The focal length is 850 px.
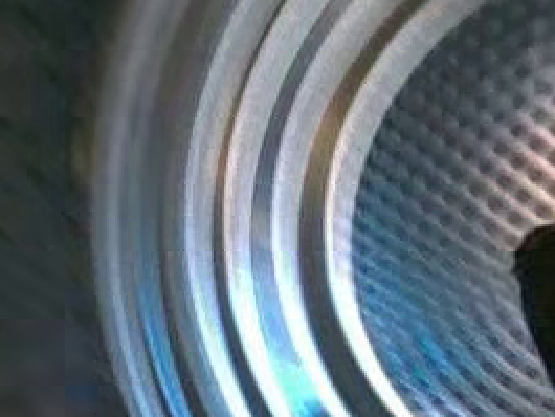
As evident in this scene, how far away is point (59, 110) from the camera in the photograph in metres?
0.490

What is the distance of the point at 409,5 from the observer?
50.8cm

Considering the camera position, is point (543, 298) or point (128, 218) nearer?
point (543, 298)

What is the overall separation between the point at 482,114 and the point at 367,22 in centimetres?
8.4

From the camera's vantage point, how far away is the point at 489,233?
0.511m

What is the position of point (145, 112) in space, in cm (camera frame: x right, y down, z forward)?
(-8.1, -5.9, 51.7)

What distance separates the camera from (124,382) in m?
0.524

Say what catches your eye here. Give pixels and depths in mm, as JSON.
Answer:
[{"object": "drum", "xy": [551, 179], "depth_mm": 494}]

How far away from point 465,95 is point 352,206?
0.091 m

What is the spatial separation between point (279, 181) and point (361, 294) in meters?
0.086

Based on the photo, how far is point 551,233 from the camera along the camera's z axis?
103mm

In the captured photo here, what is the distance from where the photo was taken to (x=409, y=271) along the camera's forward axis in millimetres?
529

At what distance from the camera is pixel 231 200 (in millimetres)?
540

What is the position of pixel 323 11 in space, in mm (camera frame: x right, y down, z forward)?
(25, -114, 517)

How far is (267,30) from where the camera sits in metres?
0.522

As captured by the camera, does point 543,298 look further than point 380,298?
No

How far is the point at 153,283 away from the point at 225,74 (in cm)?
13.7
